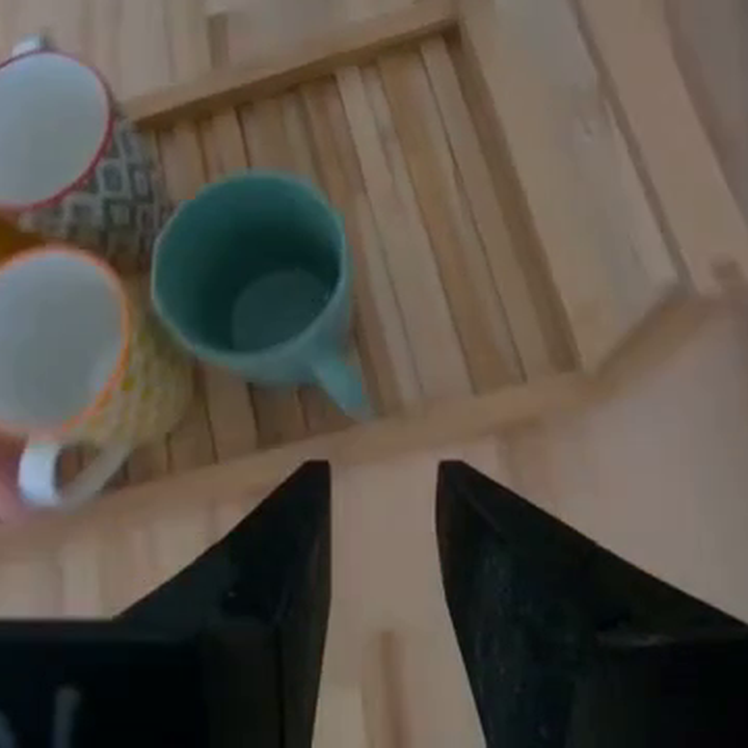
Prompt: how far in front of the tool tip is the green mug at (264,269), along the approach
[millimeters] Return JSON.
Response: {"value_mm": 281}

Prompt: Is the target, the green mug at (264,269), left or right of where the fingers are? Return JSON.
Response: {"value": "left"}

